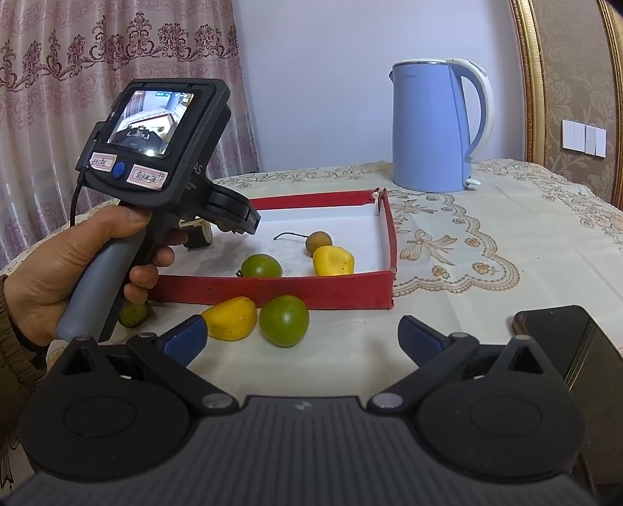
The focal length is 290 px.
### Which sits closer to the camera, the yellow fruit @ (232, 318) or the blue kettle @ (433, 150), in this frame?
The yellow fruit

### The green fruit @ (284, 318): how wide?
1.3 inches

